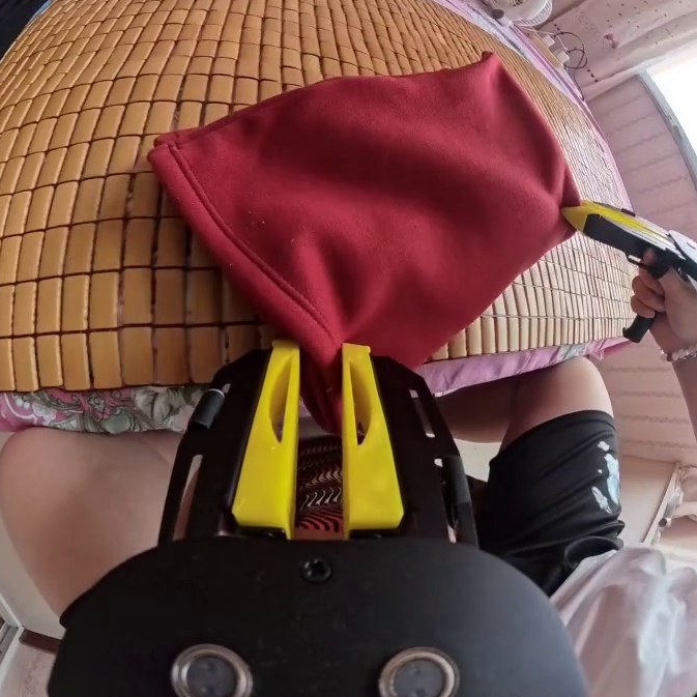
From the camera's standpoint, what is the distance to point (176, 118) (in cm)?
16.6

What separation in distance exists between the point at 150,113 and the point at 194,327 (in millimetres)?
192

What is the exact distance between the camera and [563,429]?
1.089ft

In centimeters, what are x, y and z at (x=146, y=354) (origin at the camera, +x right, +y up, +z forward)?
(-13.0, -0.5, 16.1)

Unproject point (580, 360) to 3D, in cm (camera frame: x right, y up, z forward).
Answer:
(40.5, -2.4, 41.7)

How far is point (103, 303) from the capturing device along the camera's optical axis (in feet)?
0.48

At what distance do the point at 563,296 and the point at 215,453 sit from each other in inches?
18.71

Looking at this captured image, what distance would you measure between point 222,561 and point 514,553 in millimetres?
352

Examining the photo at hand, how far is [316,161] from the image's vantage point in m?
0.13

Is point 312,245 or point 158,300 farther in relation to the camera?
point 158,300

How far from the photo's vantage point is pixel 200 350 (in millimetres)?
177

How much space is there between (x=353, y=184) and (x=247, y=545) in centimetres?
15.6

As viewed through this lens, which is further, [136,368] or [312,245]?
[136,368]

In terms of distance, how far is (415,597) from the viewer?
4.2cm

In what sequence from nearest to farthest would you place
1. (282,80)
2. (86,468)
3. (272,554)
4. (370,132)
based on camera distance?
(272,554) < (370,132) < (86,468) < (282,80)

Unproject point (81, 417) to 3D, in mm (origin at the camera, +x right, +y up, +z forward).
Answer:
(-199, -54, 157)

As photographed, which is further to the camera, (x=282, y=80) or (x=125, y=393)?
(x=282, y=80)

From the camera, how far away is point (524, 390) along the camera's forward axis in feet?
1.41

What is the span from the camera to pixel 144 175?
158mm

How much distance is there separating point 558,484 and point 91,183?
551 mm

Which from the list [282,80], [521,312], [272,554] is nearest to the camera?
[272,554]

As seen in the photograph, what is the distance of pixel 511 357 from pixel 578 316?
200mm

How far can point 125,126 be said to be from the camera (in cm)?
14.8
